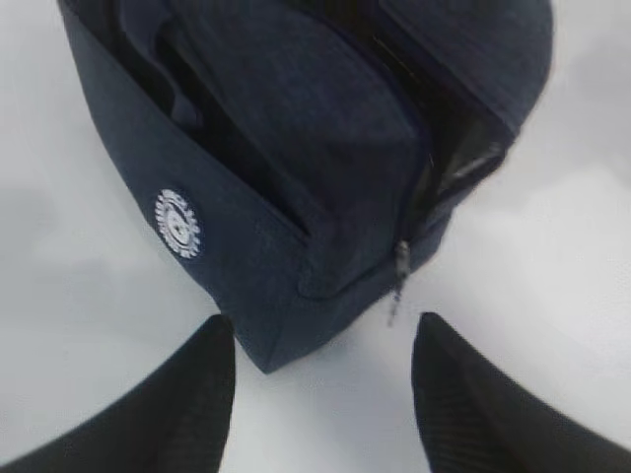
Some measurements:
Input: I'd like the distance from the camera to the point at (581, 144).
Output: Close to 0.380 m.
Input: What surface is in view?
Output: A plain, pale surface
Input: Depth check: is the point at (47, 42) in front of the point at (510, 400) from the camera's point of view? Return a boolean.
Output: false
Input: From where this photo was taken, how far away is the white logo located at (176, 224)?
Output: Maybe 0.232 m.
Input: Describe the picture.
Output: A dark navy fabric item with a round white logo is on a pale surface, with two dark gripper fingers at the bottom of the view.
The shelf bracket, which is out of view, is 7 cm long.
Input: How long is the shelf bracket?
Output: 7 cm
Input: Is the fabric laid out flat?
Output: No, it is folded and bunched up.
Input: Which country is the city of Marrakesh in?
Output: Marrakesh is in Morocco.
Input: If I drew a straight line from the white logo located at (176, 224) to the point at (598, 372), how long would it be?
Output: That's roughly 0.257 m.
